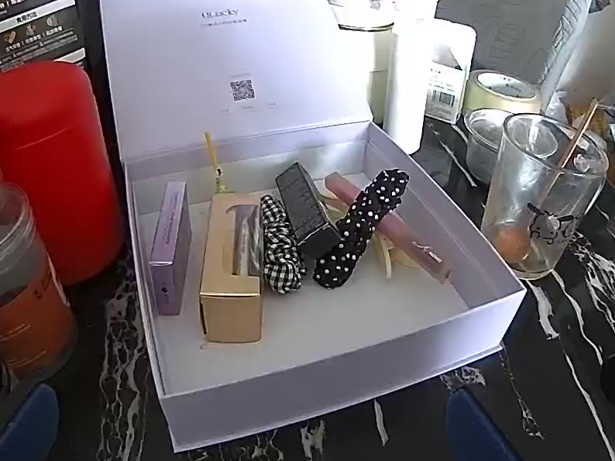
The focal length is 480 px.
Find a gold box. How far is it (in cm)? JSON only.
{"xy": [232, 270], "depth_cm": 29.1}
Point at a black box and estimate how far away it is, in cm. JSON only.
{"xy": [306, 204], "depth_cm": 34.3}
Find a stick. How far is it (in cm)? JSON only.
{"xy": [581, 131], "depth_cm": 29.1}
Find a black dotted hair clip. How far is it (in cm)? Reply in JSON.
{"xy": [362, 220], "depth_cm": 32.3}
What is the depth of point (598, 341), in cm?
28.0
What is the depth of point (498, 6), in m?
0.683
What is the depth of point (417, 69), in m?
0.411
